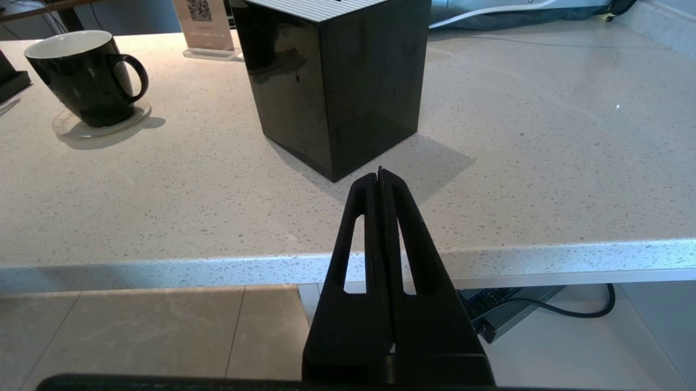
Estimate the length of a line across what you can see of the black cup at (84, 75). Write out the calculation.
True size ≈ 9.3 cm
Opposite edges: (60, 100), (116, 45)
Apparent size = √((116 - 60)² + (100 - 45)²) = 78 px
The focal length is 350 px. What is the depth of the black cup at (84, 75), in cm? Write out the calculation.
Depth = focal length × true size / apparent size = 350 × 9.3 / 78 = 41.7 cm
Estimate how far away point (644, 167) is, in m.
0.34
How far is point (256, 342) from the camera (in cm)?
110.7
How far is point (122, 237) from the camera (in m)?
0.30
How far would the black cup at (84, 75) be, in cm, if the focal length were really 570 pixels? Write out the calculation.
Depth = focal length × true size / apparent size = 570 × 9.3 / 78 = 68.0 cm
